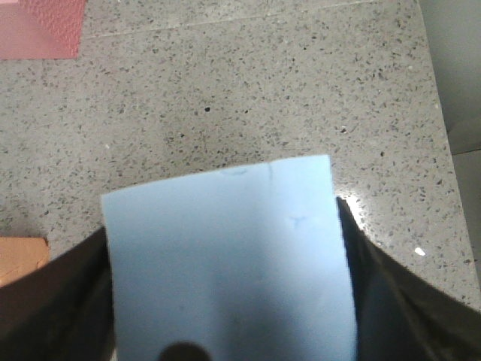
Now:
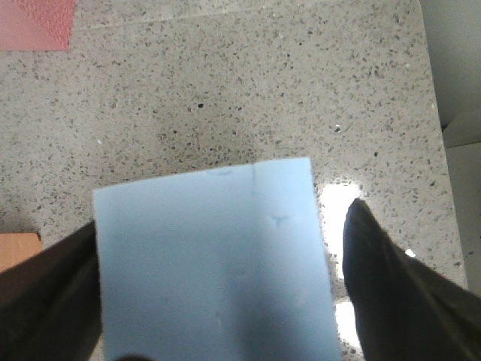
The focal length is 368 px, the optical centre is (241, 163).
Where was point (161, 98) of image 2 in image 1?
[168, 102]
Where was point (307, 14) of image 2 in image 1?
[311, 20]
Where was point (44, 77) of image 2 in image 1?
[53, 85]
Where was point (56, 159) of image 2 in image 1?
[64, 164]
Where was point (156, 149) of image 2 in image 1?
[164, 152]
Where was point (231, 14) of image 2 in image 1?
[237, 21]
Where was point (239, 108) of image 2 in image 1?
[245, 111]
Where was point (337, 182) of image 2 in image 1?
[345, 182]
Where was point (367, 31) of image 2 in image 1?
[369, 36]
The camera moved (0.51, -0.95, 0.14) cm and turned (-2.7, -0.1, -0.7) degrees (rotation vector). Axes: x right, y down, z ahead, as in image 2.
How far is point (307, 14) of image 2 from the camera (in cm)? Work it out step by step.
In image 1: (311, 20)
Lens distortion: small
Without the rotation = (311, 20) rotated by (2.7, 0.1, 0.7) degrees = (315, 0)
Parallax in y = 0 - 14 = -14 px
Pixels from centre = 0 - 163 = -163 px
Depth = (focal length * move down - pixels from centre * move ahead) / parallax = (368 * (-0.95) - (-163) * 0.14) / (-14) = (-349.6 - (-22.82)) / (-14) = -326.78 / (-14) = 23.3 cm
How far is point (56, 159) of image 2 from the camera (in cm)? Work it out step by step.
In image 1: (64, 164)
Lens distortion: small
Without the rotation = (64, 164) rotated by (2.7, 0.1, 0.7) degrees = (65, 144)
Parallax in y = 144 - 159 = -15 px
Pixels from centre = 144 - 163 = -19 px
Depth = (focal length * move down - pixels from centre * move ahead) / parallax = (368 * (-0.95) - (-19) * 0.14) / (-15) = (-349.6 - (-2.66)) / (-15) = -346.94 / (-15) = 23.1 cm
